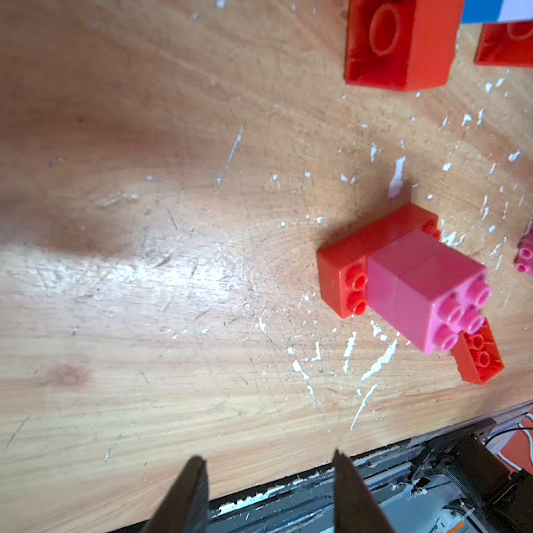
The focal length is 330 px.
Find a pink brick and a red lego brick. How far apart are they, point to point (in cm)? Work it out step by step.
Pink brick: pixel (427, 288), depth ≈ 13.3 cm
Red lego brick: pixel (401, 33), depth ≈ 10.2 cm
Gap in the image plane ≈ 7.8 cm
Depth gap = 13.3 - 10.2 = 3.1 cm
Straight-line distance = √(gap in the image plane² + depth gap²) = √(7.8² + 3.1²) = 8.4 cm
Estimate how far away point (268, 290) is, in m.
0.161
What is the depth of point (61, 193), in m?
0.101
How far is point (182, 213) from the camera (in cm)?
12.2
